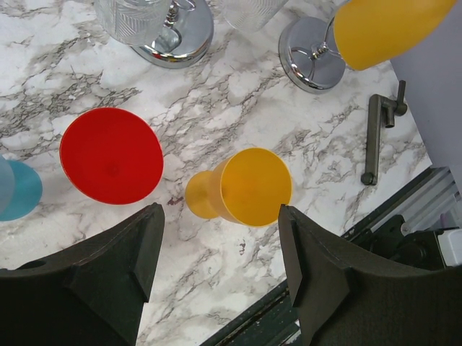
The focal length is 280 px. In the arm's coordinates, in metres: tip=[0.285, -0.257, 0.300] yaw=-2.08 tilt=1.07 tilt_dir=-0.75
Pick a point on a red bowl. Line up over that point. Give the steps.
Red bowl: at (110, 149)
Spot straight below the gripper: (149, 216)
Error right in the image ~ -0.057 m
Error up in the image ~ 0.057 m
Image right, in the arm's axes = (cos(yaw), sin(yaw)) = (cos(-2.08), sin(-2.08)) = (-0.487, -0.873)
Image up, in the arm's axes = (-sin(yaw), cos(yaw)) = (0.873, -0.487)
Move = error right * image right + error up * image up = -0.057 * (-0.487, -0.873) + 0.057 * (0.873, -0.487) = (0.078, 0.022) m
Goal = tip + move = (0.285, -0.257) + (0.078, 0.022) = (0.363, -0.235) m
Distance to move = sqrt(0.078**2 + 0.022**2) = 0.081 m
Already lined up (within 0.02 m)? 0.081 >= 0.02, so no
